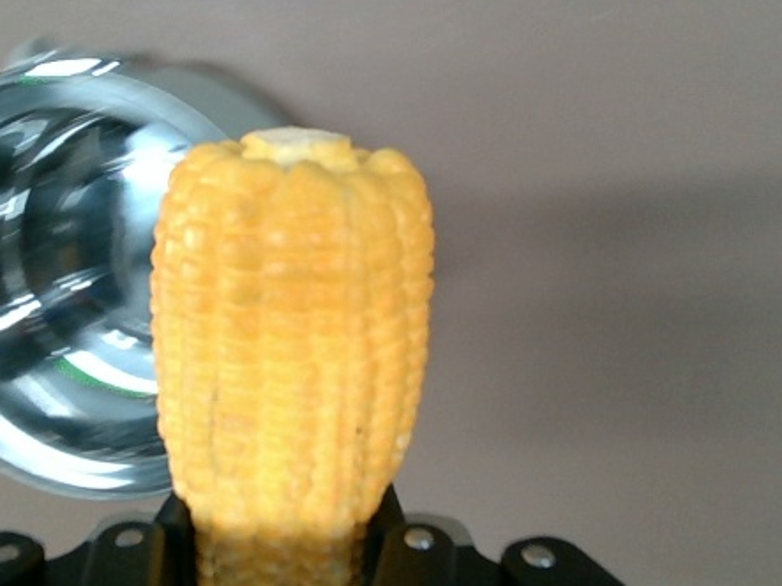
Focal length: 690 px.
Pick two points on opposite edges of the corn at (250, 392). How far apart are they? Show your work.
Actual span ≈ 4.7 cm
Endpoints: (159, 392), (419, 392)
Apparent span = 419 - 159 = 260 px
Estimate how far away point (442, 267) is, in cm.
46.4
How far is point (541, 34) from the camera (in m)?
0.42
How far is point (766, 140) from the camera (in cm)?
41.3
